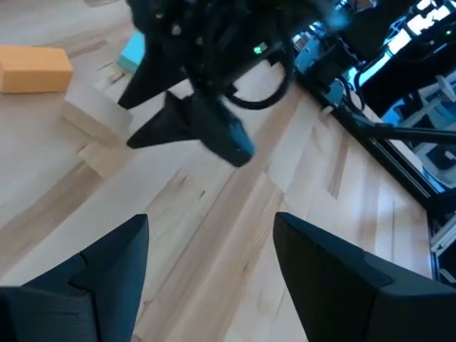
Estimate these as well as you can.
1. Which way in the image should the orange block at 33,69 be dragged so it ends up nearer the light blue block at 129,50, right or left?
right
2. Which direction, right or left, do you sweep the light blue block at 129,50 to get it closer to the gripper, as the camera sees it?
right
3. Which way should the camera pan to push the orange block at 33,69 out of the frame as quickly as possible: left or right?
right
